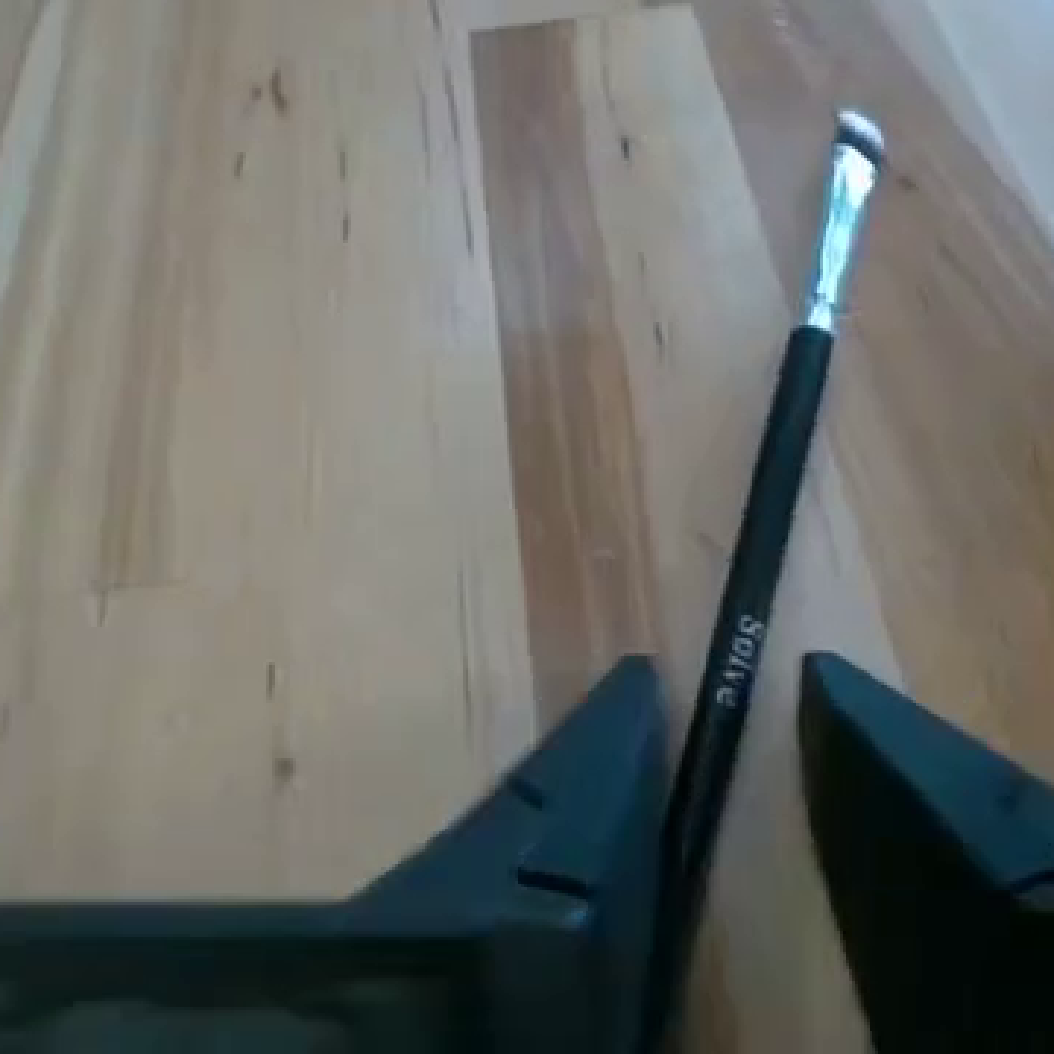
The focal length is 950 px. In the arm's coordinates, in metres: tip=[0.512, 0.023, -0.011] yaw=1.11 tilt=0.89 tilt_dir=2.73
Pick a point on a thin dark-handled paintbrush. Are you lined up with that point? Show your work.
Thin dark-handled paintbrush: pixel (768, 502)
Spot straight below the gripper: (744, 686)
Gap right in the picture ≈ 0.002 m
Gap up in the picture ≈ 0.018 m
Picture right, in the arm's axes = (cos(yaw), sin(yaw)) = (cos(1.11), sin(1.11)) = (0.445, 0.896)
Picture up, in the arm's axes = (-sin(yaw), cos(yaw)) = (-0.896, 0.445)
Move = gap right × picture right + gap up × picture up = 0.002 × (0.445, 0.896) + 0.018 × (-0.896, 0.445) = (-0.015, 0.010) m
New position = tip + move = (0.512, 0.023) + (-0.015, 0.010) = (0.497, 0.033) m
Length of the move = √((-0.015)² + 0.010²) = 0.018 m
Lined up (within 0.02 m)? 0.018 < 0.02, so yes
